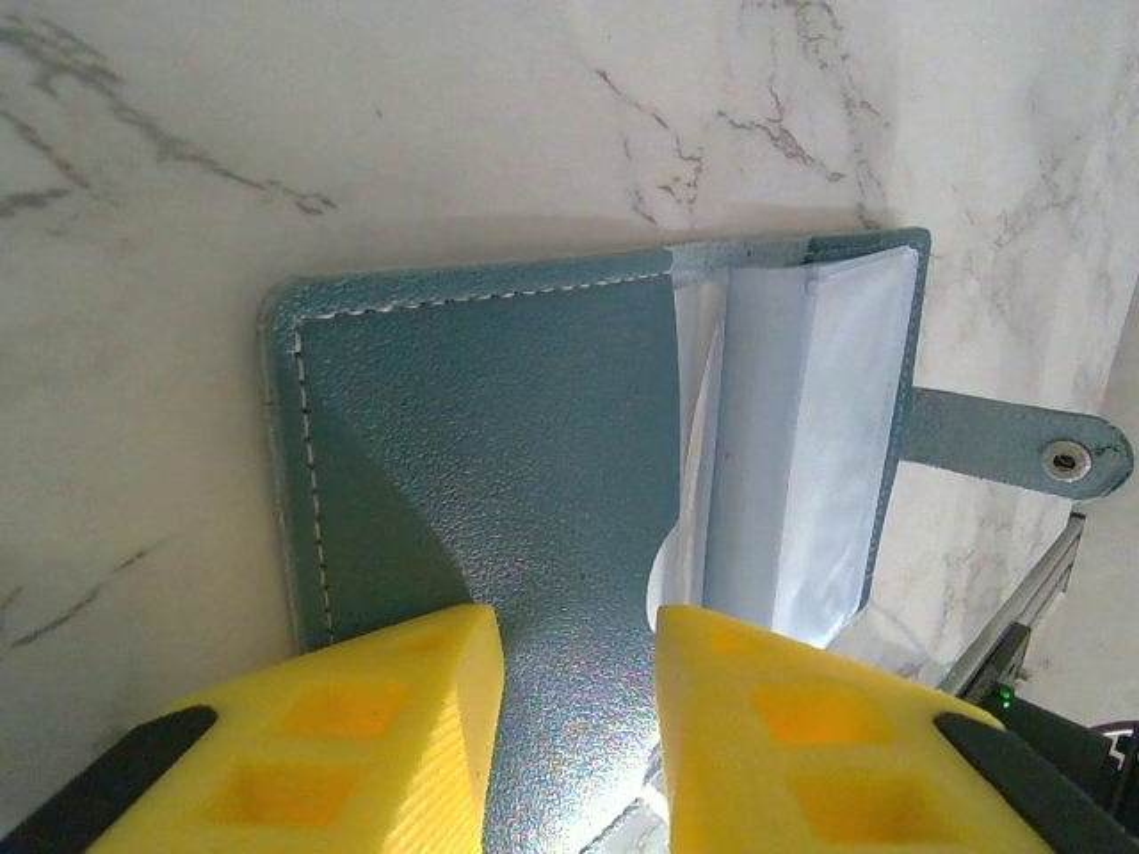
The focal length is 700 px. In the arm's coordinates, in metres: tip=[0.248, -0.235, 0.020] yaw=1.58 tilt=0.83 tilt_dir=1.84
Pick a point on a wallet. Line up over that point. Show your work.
Wallet: at (481, 445)
Spot straight below the gripper: (528, 613)
Gap right in the image ≈ -0.008 m
Gap up in the image ≈ 0.028 m
Image right, in the arm's axes = (cos(yaw), sin(yaw)) = (cos(1.58), sin(1.58)) = (-0.009, 1.000)
Image up, in the arm's axes = (-sin(yaw), cos(yaw)) = (-1.000, -0.009)
Move = gap right · image right + gap up · image up = -0.008 · (-0.009, 1.000) + 0.028 · (-1.000, -0.009) = (-0.028, -0.008) m
New position = tip + move = (0.248, -0.235) + (-0.028, -0.008) = (0.220, -0.243) m
Length of the move = √((-0.028)² + (-0.008)²) = 0.029 m
Lined up to begin with (within 0.02 m)? 0.029 ≥ 0.02, so no
